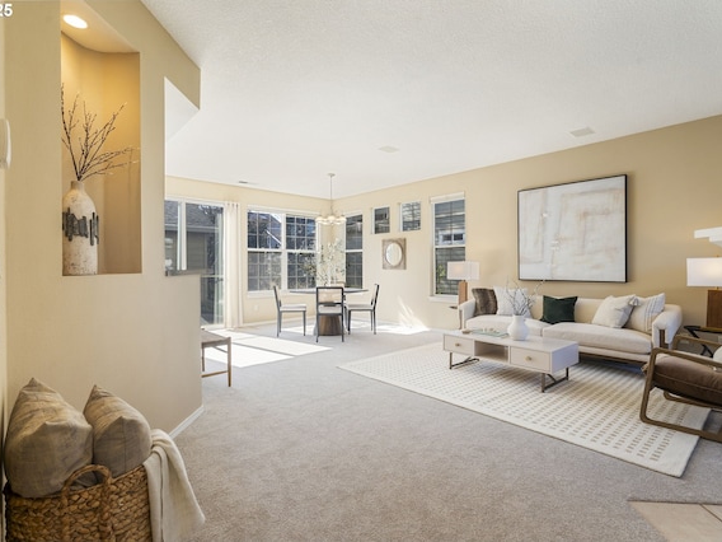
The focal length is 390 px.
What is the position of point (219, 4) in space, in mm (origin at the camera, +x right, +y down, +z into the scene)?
(-916, -1721, 2520)

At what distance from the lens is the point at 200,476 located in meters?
2.22

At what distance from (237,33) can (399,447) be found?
3119 mm

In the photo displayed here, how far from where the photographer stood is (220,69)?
330cm

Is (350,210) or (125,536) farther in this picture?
(350,210)

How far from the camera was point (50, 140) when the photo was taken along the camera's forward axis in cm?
180

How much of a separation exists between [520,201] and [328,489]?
5.23m

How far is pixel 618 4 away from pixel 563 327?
3392 mm

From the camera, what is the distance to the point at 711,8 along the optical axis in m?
2.54

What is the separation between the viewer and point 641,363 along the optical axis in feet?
13.9

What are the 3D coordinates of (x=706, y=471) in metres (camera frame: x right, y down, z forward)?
(2.01, 1.17, 2.27)

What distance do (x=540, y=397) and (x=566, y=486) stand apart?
1528 millimetres

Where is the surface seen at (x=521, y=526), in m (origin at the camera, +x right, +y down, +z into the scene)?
(0.74, 1.18, 1.80)

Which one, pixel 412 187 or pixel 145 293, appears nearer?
pixel 145 293

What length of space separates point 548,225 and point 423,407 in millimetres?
3717

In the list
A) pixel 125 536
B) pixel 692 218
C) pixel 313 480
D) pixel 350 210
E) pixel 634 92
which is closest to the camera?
pixel 125 536

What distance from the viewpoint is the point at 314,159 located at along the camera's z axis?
20.0ft

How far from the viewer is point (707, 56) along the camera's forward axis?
3.11 m

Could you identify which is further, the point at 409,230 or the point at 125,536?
the point at 409,230

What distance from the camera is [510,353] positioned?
390 centimetres

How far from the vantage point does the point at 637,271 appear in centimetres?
497

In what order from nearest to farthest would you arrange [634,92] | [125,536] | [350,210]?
[125,536] → [634,92] → [350,210]

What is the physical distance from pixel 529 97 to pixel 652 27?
1177mm
